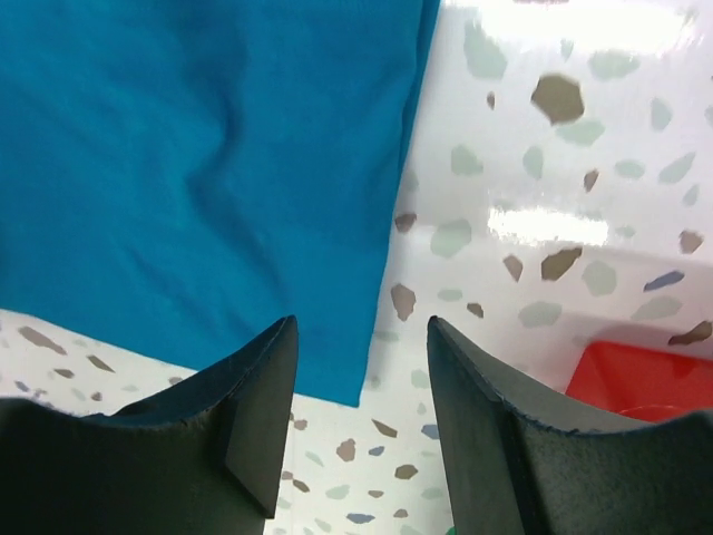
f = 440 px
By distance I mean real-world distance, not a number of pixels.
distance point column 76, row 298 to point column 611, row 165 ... 27 cm.
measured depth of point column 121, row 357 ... 27 cm.
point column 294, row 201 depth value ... 20 cm.
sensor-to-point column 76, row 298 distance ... 24 cm.
